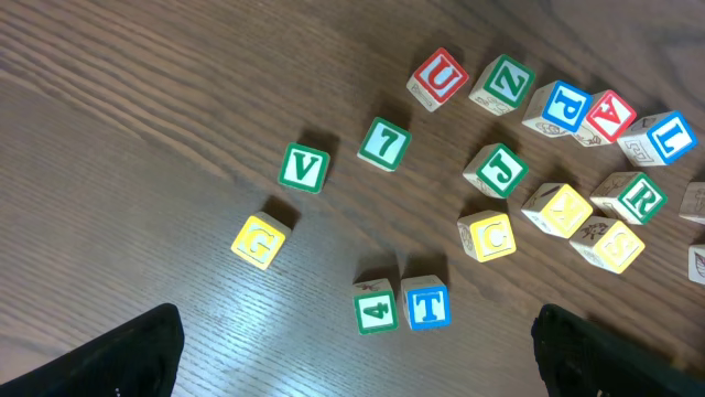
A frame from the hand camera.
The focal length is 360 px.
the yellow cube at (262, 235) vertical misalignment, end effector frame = down by 2.5 inches
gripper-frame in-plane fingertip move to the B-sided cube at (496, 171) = right by 4.1 inches, down by 1.0 inches
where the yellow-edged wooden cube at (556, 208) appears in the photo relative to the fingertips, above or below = above
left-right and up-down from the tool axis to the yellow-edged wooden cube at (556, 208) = right by 5.9 inches, down by 2.0 inches
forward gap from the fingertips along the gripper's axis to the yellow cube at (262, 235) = 5.9 inches
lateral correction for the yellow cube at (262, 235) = left
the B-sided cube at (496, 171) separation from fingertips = 8.0 inches
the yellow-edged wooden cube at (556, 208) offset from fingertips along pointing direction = 6.4 inches
